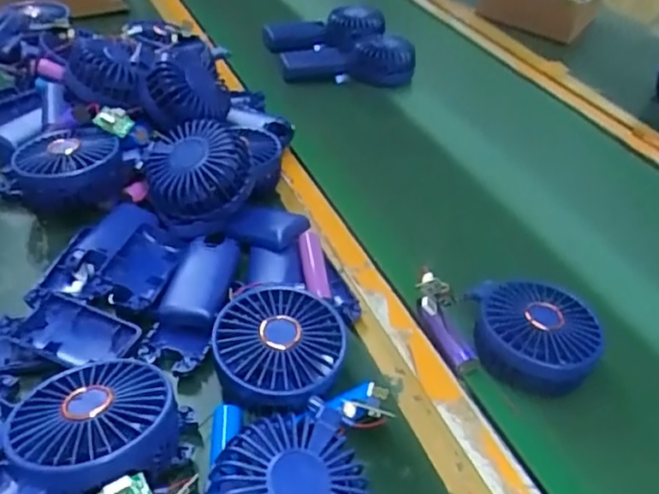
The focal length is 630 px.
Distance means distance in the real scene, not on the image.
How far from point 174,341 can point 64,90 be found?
0.333 meters

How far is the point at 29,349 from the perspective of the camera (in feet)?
1.394

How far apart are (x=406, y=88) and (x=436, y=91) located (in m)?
0.047

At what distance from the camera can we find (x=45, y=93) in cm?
66.9

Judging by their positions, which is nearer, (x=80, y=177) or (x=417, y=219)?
(x=80, y=177)

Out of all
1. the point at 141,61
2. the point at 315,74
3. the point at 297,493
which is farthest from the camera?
the point at 315,74

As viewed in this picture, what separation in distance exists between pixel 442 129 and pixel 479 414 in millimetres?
595

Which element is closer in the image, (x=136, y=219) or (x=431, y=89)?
(x=136, y=219)

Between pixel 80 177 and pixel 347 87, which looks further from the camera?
pixel 347 87

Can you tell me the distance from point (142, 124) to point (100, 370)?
294 mm

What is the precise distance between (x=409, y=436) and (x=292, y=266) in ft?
0.570

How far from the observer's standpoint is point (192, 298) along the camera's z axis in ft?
1.485

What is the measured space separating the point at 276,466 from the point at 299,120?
668 millimetres

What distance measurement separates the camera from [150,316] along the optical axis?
1.489ft

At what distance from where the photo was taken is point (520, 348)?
43.5 centimetres

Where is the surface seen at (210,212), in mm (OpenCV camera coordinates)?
(-98, -29, 520)

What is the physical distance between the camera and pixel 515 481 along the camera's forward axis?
0.387 metres

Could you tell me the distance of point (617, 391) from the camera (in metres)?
0.490

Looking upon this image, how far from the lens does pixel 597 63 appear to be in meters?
1.054

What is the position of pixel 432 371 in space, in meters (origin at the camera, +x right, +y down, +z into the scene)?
(0.074, 0.089, 0.450)

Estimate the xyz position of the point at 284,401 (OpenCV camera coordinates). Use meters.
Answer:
(-0.028, 0.097, 0.394)

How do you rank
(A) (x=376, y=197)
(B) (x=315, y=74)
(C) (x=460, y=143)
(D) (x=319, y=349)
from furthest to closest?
1. (A) (x=376, y=197)
2. (C) (x=460, y=143)
3. (B) (x=315, y=74)
4. (D) (x=319, y=349)

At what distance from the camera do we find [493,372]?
1.510 feet
